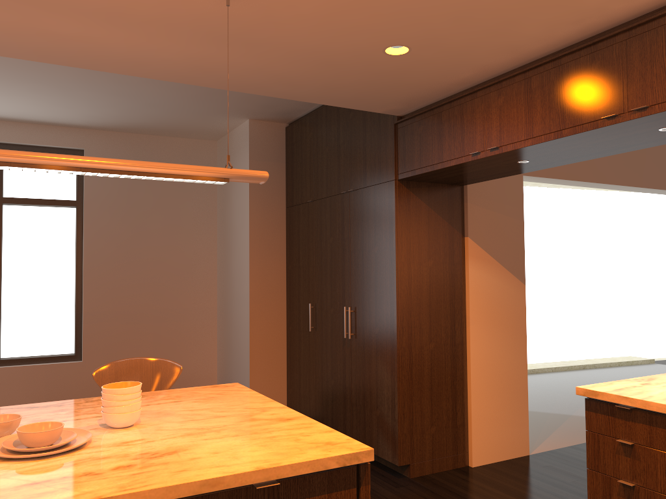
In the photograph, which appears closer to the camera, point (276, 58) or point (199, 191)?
point (276, 58)

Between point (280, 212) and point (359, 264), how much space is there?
1.54m

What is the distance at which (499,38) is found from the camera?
2.78 m

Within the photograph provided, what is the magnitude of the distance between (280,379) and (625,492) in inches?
145

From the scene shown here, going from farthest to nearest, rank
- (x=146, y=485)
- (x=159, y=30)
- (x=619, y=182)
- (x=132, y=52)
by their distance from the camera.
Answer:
(x=619, y=182) > (x=132, y=52) > (x=159, y=30) > (x=146, y=485)

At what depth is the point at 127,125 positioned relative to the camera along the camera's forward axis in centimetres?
591

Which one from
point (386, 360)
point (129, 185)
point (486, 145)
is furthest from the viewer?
point (129, 185)

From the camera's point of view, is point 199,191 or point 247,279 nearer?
point 247,279

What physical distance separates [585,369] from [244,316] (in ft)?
18.4

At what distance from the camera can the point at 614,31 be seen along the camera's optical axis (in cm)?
262

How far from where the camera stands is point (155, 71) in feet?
10.5

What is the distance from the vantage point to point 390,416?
13.6 ft

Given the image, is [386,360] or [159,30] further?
[386,360]

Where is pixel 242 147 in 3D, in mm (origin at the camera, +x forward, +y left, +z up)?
(5836, 911, 1030)

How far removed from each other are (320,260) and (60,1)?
3.16 meters

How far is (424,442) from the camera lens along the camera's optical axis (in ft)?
13.7

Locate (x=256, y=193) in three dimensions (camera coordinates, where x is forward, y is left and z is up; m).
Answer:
(5.70, 0.76, 0.56)

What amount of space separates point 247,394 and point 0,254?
4.23m

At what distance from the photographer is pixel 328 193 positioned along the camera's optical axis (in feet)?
16.5

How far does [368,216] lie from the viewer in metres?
4.45

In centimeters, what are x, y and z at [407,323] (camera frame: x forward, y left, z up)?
(414, -53, -53)

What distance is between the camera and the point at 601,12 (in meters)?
2.52

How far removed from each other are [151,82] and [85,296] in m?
2.51
